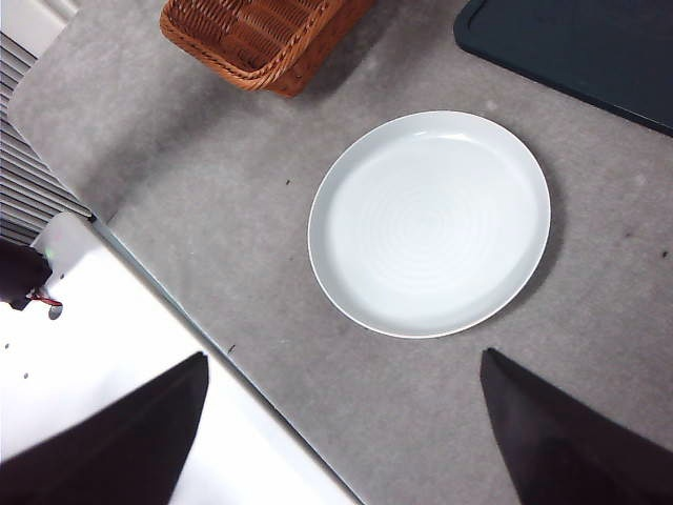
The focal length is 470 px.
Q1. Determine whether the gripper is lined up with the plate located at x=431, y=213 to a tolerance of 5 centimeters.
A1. no

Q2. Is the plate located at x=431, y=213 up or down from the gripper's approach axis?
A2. Move down.

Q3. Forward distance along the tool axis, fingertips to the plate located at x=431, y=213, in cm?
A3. Roughly 25.6 centimeters ahead of the tips.

